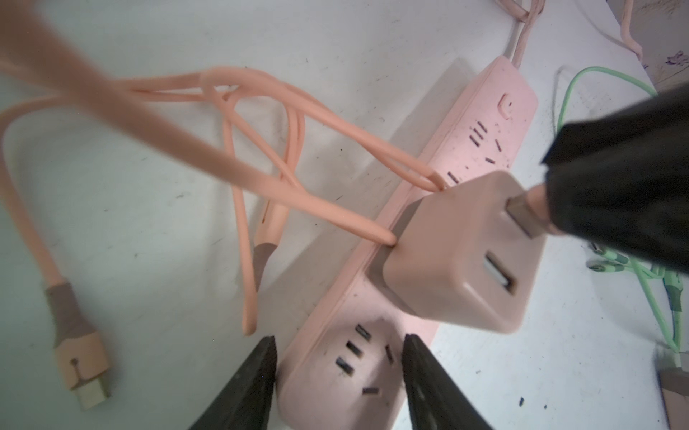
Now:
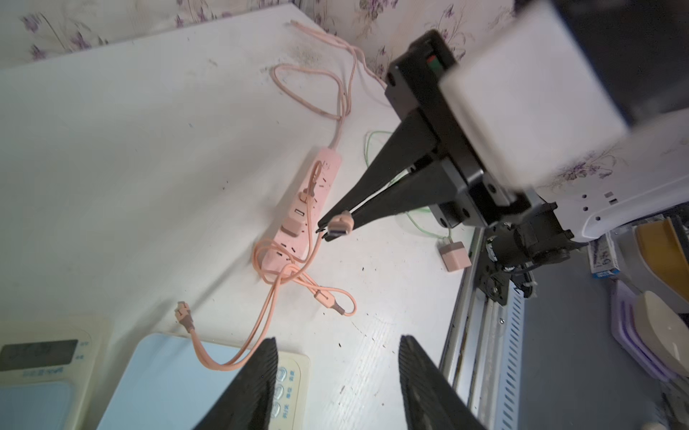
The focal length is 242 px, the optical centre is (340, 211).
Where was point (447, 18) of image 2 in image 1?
out of view
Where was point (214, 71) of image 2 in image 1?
out of view
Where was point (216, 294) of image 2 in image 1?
out of view
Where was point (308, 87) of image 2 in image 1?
out of view
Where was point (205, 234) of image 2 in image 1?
[128, 212]
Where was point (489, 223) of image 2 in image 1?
moved
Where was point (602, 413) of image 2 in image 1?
out of view
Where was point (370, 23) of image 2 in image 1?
out of view
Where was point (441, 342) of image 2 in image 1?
out of view
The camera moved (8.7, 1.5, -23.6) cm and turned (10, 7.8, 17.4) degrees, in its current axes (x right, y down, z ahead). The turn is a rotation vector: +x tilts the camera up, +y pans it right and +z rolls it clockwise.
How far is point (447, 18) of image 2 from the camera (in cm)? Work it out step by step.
In image 1: out of view, so can't triangulate
Depth by eye ≈ 58.3 cm
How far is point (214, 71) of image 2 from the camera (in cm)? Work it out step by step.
In image 1: out of view, so can't triangulate
Depth by eye ≈ 45.0 cm
